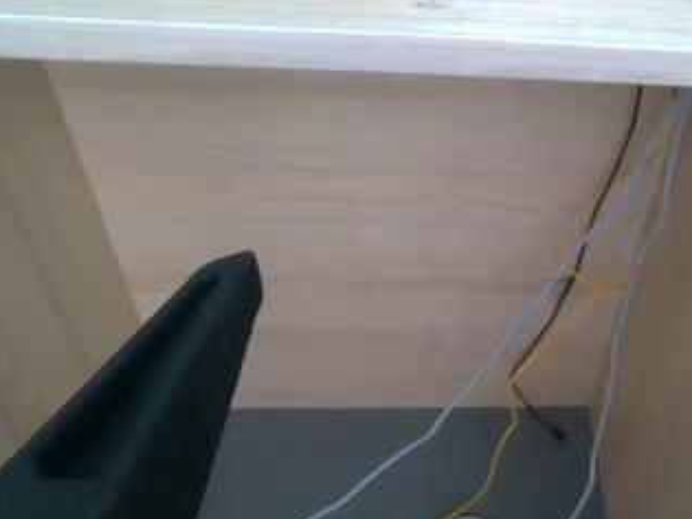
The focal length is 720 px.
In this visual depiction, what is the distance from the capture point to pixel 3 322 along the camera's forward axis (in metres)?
0.817

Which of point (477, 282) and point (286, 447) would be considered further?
point (286, 447)

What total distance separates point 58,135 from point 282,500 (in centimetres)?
63.3

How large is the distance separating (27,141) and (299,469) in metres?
0.648

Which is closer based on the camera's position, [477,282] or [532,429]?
[477,282]

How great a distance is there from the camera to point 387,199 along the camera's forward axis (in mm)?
977

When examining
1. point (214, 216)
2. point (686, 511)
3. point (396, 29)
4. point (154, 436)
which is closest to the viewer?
point (154, 436)

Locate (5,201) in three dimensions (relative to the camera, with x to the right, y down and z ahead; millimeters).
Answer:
(-338, -57, 825)

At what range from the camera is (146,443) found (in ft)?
0.307

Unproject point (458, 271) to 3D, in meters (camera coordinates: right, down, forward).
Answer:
(0.166, 0.017, 1.056)

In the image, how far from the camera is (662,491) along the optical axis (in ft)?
2.848

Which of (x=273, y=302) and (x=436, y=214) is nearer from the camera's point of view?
(x=436, y=214)

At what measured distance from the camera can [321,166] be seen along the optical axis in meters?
0.955

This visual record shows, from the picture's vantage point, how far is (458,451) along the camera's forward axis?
121.1cm

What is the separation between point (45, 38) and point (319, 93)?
57.8 centimetres

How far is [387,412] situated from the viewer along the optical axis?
1.278 m

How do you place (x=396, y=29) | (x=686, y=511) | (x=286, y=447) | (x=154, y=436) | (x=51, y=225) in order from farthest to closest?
(x=286, y=447), (x=51, y=225), (x=686, y=511), (x=396, y=29), (x=154, y=436)

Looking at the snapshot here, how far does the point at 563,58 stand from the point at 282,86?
0.619 meters

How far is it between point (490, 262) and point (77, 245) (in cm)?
53.5

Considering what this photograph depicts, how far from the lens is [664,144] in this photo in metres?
0.851

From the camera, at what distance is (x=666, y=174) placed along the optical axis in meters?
0.867

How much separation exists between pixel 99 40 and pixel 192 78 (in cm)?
58.8

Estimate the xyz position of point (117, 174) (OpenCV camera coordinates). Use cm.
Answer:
(-27.8, -10.4, 99.2)
